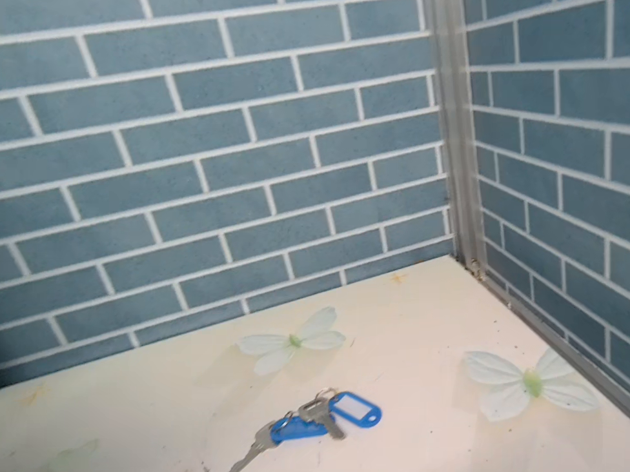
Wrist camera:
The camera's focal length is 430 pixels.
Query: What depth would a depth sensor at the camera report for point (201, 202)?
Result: Approximately 54.1 cm
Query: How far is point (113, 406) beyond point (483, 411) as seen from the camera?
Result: Approximately 14.8 cm
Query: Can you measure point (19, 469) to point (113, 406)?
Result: Approximately 7.1 cm
